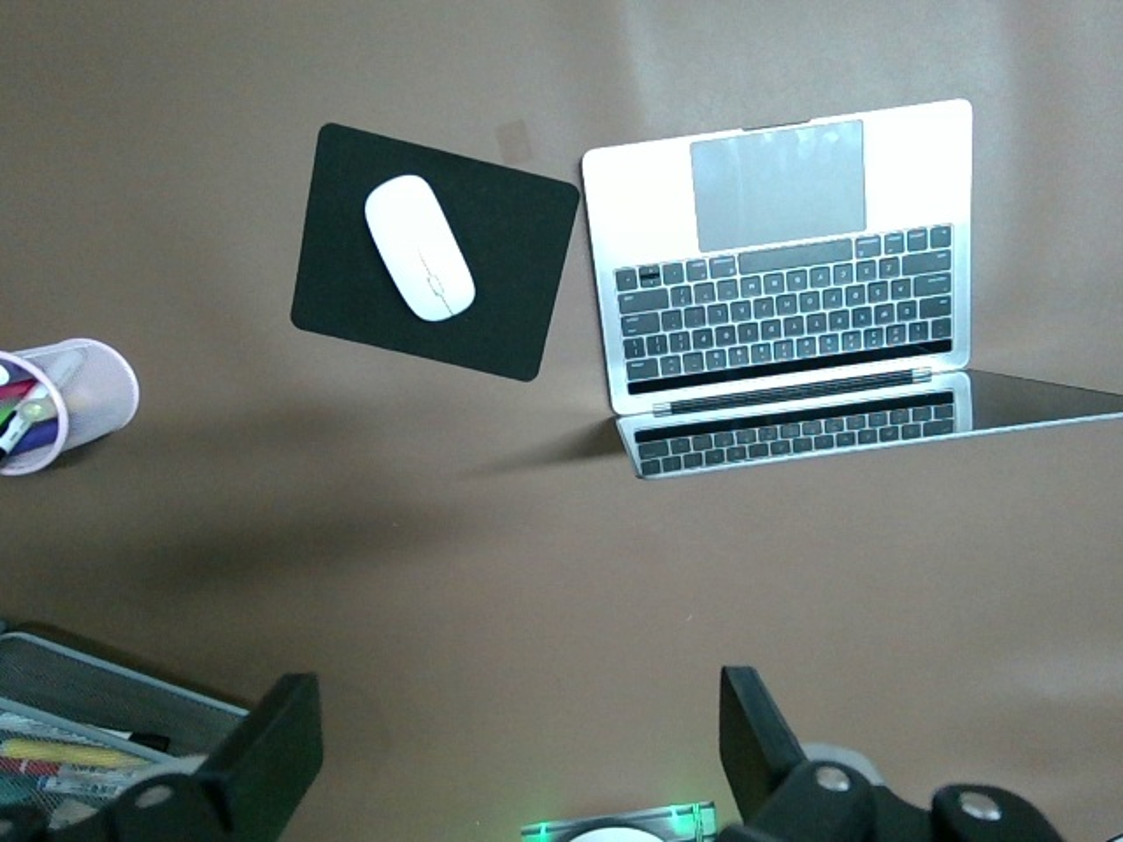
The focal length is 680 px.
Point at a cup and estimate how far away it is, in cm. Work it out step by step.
Position in the image: (76, 386)
Edge pixels: (16, 406), (135, 406)
Apparent span = 135 - 16 = 119 px
Actual span ~ 9.3 cm
Distance from the camera = focal length * actual span / apparent span = 680 * 9.3 / 119 = 53.1 cm
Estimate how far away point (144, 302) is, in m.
0.546
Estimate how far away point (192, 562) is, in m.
0.603
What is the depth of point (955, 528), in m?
0.608
